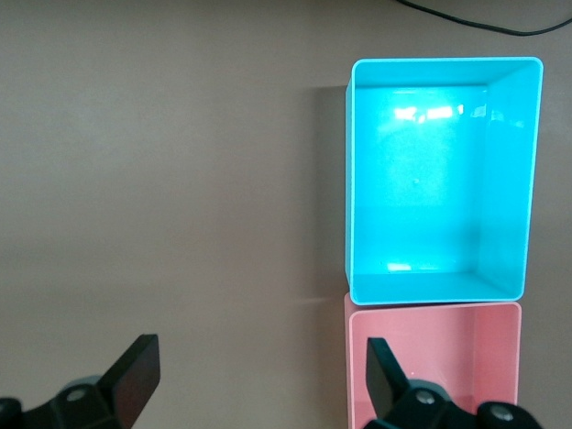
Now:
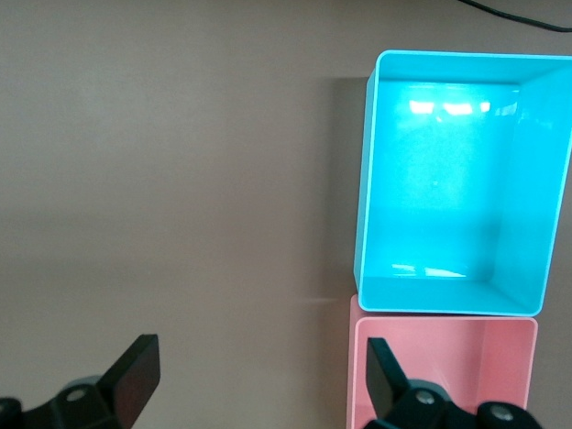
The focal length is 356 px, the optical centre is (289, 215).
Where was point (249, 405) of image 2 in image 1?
[252, 408]
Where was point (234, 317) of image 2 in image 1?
[232, 322]
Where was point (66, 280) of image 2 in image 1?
[67, 296]
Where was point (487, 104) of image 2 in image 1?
[461, 106]
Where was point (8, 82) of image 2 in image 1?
[4, 108]
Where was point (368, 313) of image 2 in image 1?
[361, 307]
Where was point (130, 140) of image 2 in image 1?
[124, 157]
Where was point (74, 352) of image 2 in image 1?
[78, 366]
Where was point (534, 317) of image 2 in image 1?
[518, 301]
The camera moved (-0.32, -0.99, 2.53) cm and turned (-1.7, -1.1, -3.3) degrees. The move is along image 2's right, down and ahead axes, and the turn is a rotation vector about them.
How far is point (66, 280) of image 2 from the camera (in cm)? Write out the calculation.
In image 1: (67, 296)
Lens distortion: small
Corrected for the turn = (67, 296) rotated by (1.7, 1.1, 3.3) degrees = (74, 272)
Shift in x = 74 - 66 = 8 px, too small to triangulate
Depth ≈ 56.4 cm
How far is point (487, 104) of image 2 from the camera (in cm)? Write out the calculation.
In image 1: (461, 106)
Lens distortion: small
Corrected for the turn = (461, 106) rotated by (1.7, 1.1, 3.3) degrees = (478, 104)
Shift in x = 478 - 487 = -9 px, too small to triangulate
Depth ≈ 50.4 cm
